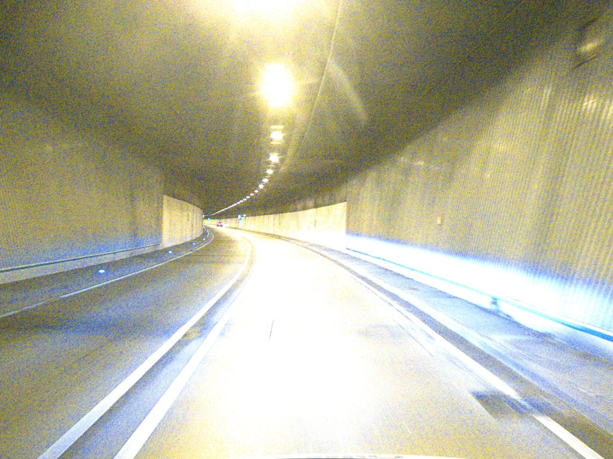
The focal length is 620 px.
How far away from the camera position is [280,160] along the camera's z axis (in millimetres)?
33920

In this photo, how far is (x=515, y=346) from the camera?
7.22 m

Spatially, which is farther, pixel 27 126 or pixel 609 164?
pixel 27 126

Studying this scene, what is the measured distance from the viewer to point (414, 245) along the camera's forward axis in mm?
17143

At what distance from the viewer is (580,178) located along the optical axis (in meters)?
7.47

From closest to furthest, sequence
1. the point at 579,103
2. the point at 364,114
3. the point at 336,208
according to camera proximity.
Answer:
the point at 579,103 → the point at 364,114 → the point at 336,208

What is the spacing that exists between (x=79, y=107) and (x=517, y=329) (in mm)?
13552

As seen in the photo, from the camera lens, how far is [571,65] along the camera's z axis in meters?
7.80

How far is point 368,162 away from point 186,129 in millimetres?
7851

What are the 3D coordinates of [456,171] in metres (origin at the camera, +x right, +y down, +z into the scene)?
(3.23, -1.19, 13.26)

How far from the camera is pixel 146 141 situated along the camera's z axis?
26.4m

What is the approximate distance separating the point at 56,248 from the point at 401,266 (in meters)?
9.94

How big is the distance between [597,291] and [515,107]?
3780 mm

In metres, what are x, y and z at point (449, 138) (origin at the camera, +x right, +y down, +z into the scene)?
(3.24, -1.96, 13.87)

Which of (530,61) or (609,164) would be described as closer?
(609,164)

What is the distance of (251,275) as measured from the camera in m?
19.1

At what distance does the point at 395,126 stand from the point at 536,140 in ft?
39.6

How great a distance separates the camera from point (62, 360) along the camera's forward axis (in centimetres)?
710

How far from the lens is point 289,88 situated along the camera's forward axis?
15.5m

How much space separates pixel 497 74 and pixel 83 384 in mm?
8240

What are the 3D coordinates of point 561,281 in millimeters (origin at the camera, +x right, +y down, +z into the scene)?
(3278, 636, 7867)

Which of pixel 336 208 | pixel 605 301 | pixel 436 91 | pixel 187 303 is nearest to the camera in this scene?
pixel 605 301

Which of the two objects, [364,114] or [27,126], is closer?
[27,126]
